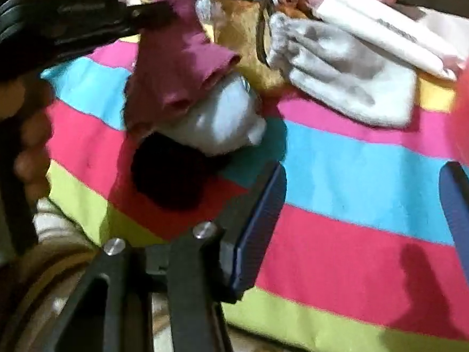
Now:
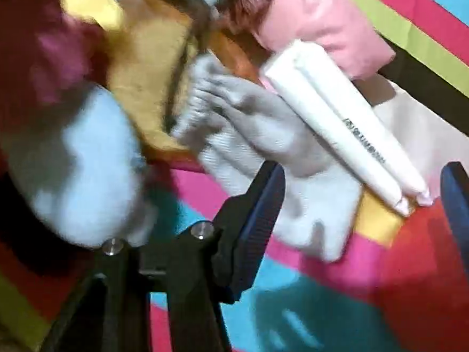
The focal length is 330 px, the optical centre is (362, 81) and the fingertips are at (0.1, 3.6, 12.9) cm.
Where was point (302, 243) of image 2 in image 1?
[379, 120]
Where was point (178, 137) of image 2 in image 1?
[271, 63]
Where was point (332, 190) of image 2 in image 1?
[394, 82]
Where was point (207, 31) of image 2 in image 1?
[272, 4]
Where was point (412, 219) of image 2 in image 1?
[459, 82]
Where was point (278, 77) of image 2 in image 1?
[326, 12]
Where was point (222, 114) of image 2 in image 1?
[296, 41]
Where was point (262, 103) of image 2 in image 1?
[320, 32]
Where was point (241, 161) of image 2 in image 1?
[316, 71]
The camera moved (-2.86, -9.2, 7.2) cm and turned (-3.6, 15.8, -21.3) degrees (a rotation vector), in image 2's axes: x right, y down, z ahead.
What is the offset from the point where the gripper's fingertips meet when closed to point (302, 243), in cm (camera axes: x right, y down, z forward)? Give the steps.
Same point in image 1: (379, 120)
Lens distortion: too large to triangulate
Depth ≈ 17.4 cm
Right of the camera ≈ -3.5 cm
Down from the camera ≈ 9.5 cm
Offset = (right, down, depth) - fingertips = (-3.5, 9.5, 17.4) - (0.1, 3.6, 12.9) = (-3.6, 5.9, 4.5) cm
Between the fingers? no
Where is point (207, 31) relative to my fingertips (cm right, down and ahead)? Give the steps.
Same point in image 1: (272, 4)
Lens distortion: large, but it has little effect on this depth
With the camera's turn undone = (272, 4) rotated by (3.6, -15.8, 21.3) degrees = (208, -77)
Shift in y = -77 - 31 = -108 px
Pixels from centre = -77 - 81 = -158 px
Depth = (focal length × move down - pixels from centre × move ahead) / shift = (330 × (-9.2) - (-158) × 7.2) / (-108) = (-3036 - (-1137.6)) / (-108) = -1898.4 / (-108) = 17.6 cm
Right of the camera ≈ -9.1 cm
Down from the camera ≈ -2.9 cm
Offset = (right, down, depth) - fingertips = (-9.1, -2.9, 17.6) - (0.1, 3.6, 12.9) = (-9.2, -6.5, 4.7) cm
Between the fingers? no
